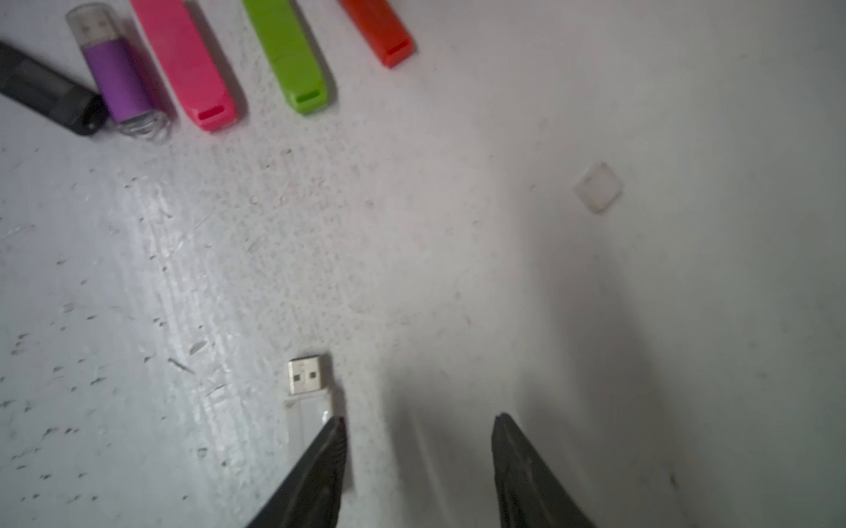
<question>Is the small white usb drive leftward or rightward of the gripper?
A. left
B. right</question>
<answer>A. left</answer>
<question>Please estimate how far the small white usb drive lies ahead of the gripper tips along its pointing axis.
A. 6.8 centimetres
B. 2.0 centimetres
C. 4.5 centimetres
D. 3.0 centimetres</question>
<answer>B. 2.0 centimetres</answer>
